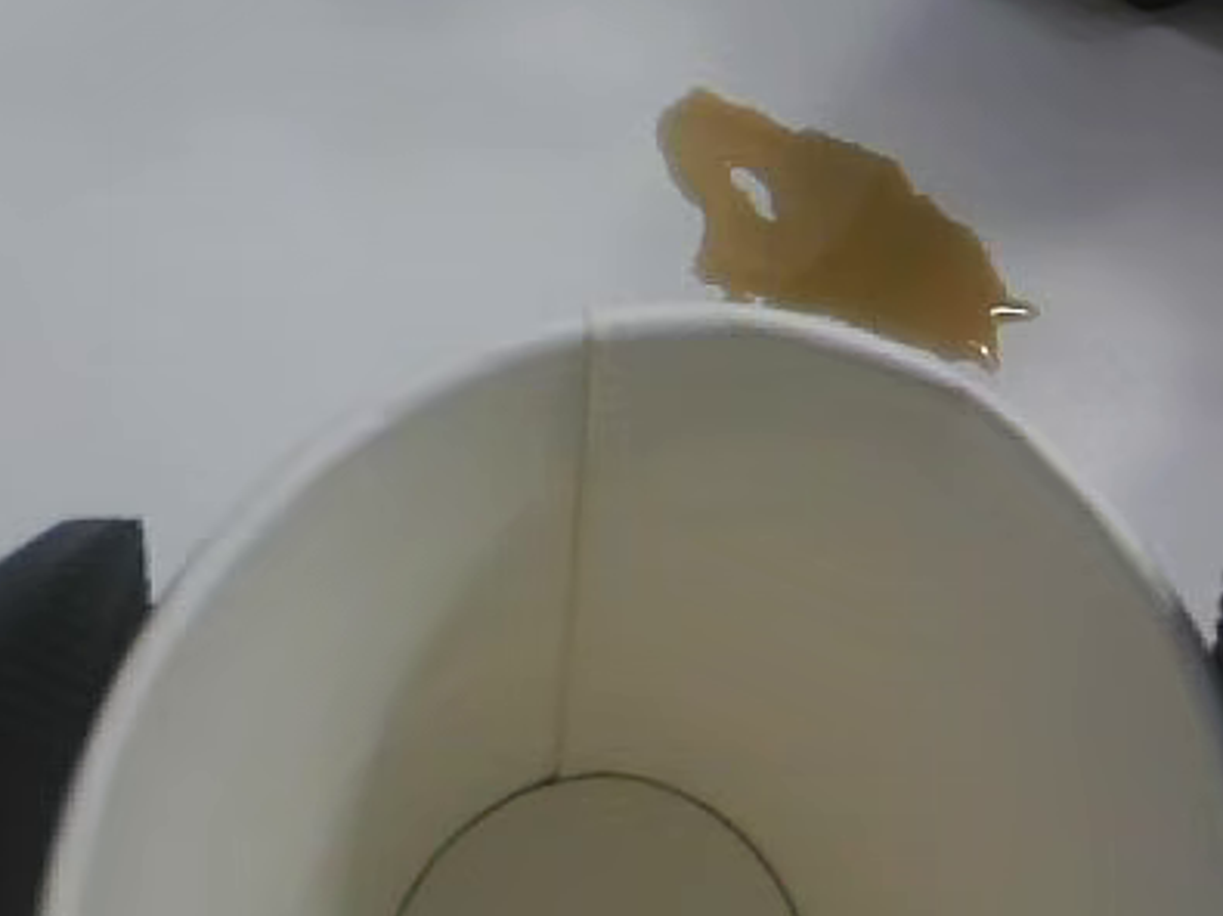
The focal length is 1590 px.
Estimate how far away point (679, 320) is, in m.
0.139
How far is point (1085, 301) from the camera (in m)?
0.294
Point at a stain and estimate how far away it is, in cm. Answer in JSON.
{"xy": [815, 221], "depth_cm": 30.0}
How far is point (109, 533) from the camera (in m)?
0.116
